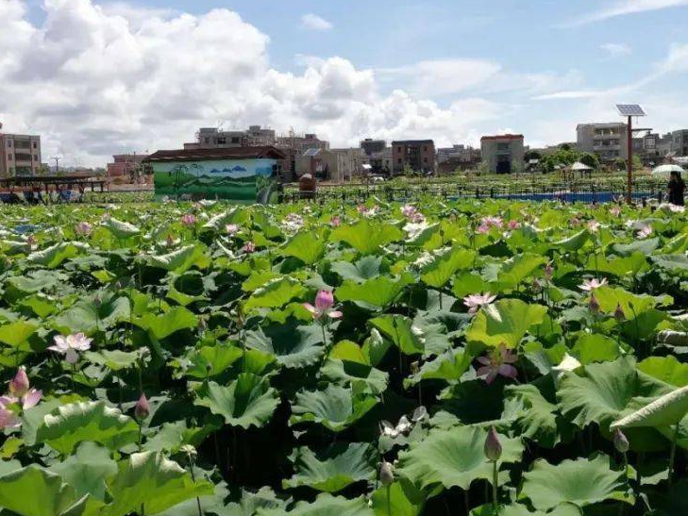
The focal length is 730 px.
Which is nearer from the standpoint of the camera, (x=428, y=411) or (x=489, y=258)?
(x=428, y=411)

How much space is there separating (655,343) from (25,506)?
1792mm

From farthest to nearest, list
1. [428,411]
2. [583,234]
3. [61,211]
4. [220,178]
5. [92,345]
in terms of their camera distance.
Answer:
[220,178], [61,211], [583,234], [92,345], [428,411]

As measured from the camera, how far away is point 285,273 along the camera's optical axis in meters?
3.51

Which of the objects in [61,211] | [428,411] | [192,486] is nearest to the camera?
[192,486]

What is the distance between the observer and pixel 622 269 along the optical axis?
116 inches

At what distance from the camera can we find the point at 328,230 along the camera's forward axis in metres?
4.89

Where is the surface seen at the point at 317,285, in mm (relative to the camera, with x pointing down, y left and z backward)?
(112, 107, -3012)

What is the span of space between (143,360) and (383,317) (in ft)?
2.69

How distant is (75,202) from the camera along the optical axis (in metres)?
27.9

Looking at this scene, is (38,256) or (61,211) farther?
(61,211)

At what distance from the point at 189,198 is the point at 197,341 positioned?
28145mm

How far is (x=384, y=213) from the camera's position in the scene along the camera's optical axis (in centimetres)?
748

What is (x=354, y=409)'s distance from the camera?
1902 mm

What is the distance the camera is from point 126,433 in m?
1.65

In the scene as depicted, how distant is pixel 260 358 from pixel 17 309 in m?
1.39

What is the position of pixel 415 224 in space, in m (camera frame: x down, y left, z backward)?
(-0.20, -0.43, -4.32)

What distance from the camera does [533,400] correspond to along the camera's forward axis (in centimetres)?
169

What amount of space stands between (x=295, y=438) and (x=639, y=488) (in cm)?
98

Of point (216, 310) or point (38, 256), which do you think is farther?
point (38, 256)

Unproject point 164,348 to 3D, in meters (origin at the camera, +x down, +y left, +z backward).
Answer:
(0.31, 0.62, -2.57)

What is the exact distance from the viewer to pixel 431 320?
2.57 m

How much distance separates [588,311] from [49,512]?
1753 mm
